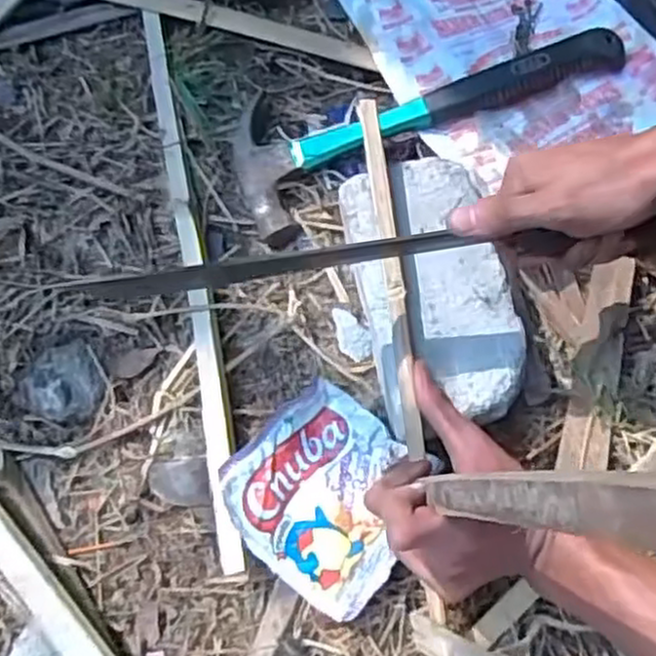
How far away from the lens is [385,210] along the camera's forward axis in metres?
0.513

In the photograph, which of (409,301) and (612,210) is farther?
(409,301)

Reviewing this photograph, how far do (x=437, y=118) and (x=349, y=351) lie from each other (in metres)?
0.202

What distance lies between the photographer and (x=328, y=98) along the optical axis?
0.646m

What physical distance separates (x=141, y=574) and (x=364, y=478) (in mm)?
162

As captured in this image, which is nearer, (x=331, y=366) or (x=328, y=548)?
(x=328, y=548)

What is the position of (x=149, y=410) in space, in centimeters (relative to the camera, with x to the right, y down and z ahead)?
(-12.6, 5.9, 57.2)

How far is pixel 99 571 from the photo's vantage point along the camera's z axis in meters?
0.538

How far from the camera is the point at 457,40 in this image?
615 mm

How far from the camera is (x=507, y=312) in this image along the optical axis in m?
0.502

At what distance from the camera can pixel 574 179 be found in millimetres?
400

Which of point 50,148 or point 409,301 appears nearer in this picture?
point 409,301

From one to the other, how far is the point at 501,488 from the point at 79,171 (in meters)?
0.473

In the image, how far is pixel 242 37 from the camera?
653 mm

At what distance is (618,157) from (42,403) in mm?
423

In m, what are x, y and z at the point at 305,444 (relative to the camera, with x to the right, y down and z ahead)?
(-0.012, 0.081, 0.536)

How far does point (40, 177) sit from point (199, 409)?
0.791ft

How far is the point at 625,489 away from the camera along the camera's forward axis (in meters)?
0.192

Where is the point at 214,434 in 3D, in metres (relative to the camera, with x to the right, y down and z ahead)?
(-0.074, 0.072, 0.538)

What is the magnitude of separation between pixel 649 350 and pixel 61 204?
1.572ft

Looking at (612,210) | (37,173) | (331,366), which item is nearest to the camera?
(612,210)

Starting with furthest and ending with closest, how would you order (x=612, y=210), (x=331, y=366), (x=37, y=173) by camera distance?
(x=37, y=173) > (x=331, y=366) > (x=612, y=210)

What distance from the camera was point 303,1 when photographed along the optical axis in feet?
2.295
